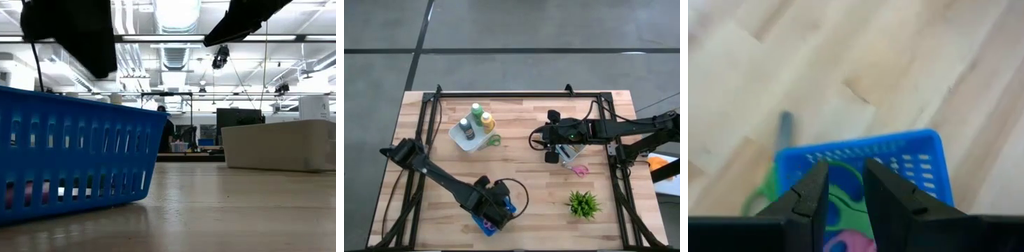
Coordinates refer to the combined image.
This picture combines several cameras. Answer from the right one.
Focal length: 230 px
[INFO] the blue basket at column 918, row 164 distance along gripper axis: 63 millimetres
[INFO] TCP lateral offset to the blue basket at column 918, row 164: right: 63 millimetres
